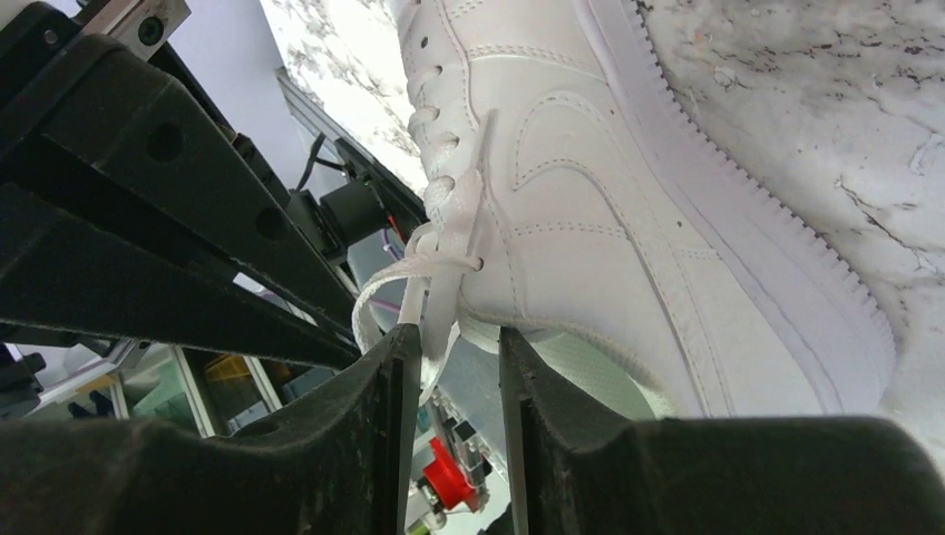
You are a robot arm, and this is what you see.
After rotating the photo 90 degrees clockwise, is the white sneaker near [605, 240] higher or lower than the sole near [811, 298]? higher
Which is horizontally closer to the image's right edge, the sole near [811, 298] or the white sneaker near [605, 240]? the sole
